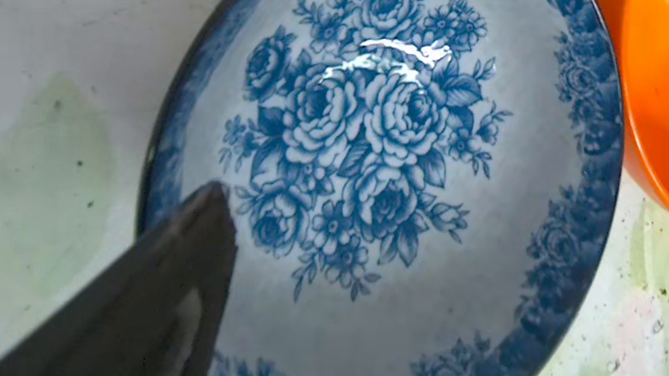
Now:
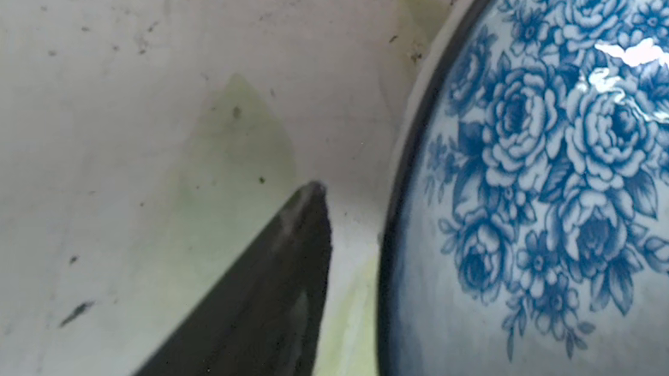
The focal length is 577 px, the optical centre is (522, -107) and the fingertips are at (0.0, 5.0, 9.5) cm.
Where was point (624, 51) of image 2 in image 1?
[418, 50]
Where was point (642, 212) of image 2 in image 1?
[432, 183]
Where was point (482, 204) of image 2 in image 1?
[280, 177]
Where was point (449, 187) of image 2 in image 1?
[247, 160]
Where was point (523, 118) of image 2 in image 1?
[324, 106]
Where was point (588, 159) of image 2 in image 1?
[385, 141]
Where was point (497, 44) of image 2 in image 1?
[296, 42]
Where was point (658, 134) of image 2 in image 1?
[448, 118]
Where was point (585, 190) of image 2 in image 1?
[381, 167]
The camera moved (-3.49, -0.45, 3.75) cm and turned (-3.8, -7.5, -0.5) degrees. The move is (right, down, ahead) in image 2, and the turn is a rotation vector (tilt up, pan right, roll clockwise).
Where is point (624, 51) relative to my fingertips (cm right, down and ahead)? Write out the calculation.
Match in image 1: (418, 50)
Lens distortion: small
Without the rotation = (418, 50) rotated by (3.8, 7.5, 0.5) degrees = (494, 7)
Disparity in x = 494 − 624 = -130 px
Pixels from centre = 494 − 522 = -28 px
Depth = (focal length × move right − pixels from centre × move ahead) / disparity = (577 × (-3.49) − (-28) × 3.75) / (-130) = (-2013.73 − (-105)) / (-130) = -1908.73 / (-130) = 14.7 cm
Right of the camera ≈ 2.6 cm
Down from the camera ≈ 3.7 cm
Offset = (right, down, depth) − fingertips = (2.6, 3.7, 14.7) − (0.0, 5.0, 9.5) = (2.6, -1.3, 5.2) cm
Is that point where the fingertips would close? no
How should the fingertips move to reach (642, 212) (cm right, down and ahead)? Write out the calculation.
Match in image 1: (432, 183)
Lens distortion: small
Without the rotation = (432, 183) rotated by (3.8, 7.5, 0.5) degrees = (508, 133)
Disparity in x = 508 − 642 = -134 px
Pixels from centre = 508 − 522 = -14 px
Depth = (focal length × move right − pixels from centre × move ahead) / disparity = (577 × (-3.49) − (-14) × 3.75) / (-134) = (-2013.73 − (-52.5)) / (-134) = -1961.23 / (-134) = 14.6 cm
Right of the camera ≈ 3.1 cm
Down from the camera ≈ 7.6 cm
Offset = (right, down, depth) − fingertips = (3.1, 7.6, 14.6) − (0.0, 5.0, 9.5) = (3.1, 2.6, 5.1) cm
Is that point where the fingertips would close? no
